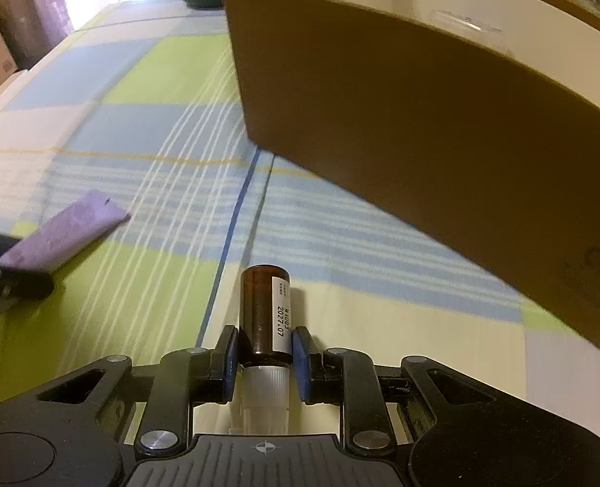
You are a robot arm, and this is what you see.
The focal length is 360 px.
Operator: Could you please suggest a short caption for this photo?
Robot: Gripper at work over a checked tablecloth
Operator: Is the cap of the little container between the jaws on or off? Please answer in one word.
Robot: On
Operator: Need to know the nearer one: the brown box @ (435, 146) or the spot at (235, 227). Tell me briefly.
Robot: The brown box @ (435, 146) sits closer.
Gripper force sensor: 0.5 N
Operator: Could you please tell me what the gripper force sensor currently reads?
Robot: The gripper force sensor reads 0.5 N.
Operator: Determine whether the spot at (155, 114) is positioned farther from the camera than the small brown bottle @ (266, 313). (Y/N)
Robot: Y
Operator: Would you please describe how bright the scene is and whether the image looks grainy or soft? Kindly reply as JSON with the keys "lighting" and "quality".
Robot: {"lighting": "dim indoor light, brighter at the top left", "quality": "slightly soft"}
